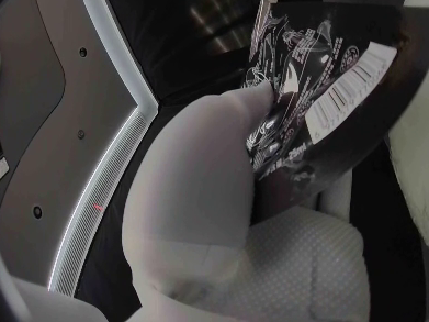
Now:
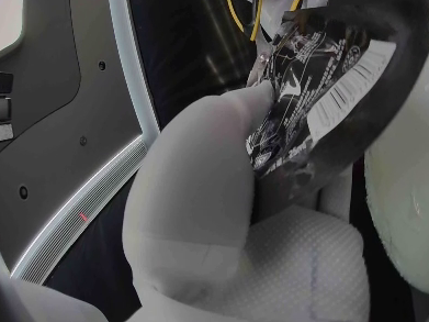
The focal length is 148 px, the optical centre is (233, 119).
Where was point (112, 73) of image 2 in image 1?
[95, 55]
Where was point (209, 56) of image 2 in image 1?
[193, 7]
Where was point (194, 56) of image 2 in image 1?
[177, 11]
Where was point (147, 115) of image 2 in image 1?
[139, 87]
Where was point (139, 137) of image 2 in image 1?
[136, 110]
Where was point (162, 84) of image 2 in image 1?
[149, 49]
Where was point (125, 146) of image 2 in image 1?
[123, 124]
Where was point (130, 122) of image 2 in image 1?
[123, 98]
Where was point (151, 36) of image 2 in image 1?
[128, 3]
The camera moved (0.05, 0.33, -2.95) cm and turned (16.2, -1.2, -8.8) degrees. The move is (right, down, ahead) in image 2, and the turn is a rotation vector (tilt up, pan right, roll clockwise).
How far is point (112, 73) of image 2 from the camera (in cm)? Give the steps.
In image 1: (95, 55)
Lens distortion: too large to triangulate
Depth ≈ 106.9 cm
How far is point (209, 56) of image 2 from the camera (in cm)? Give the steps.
In image 1: (193, 7)
Lens distortion: too large to triangulate
Depth ≈ 121.6 cm
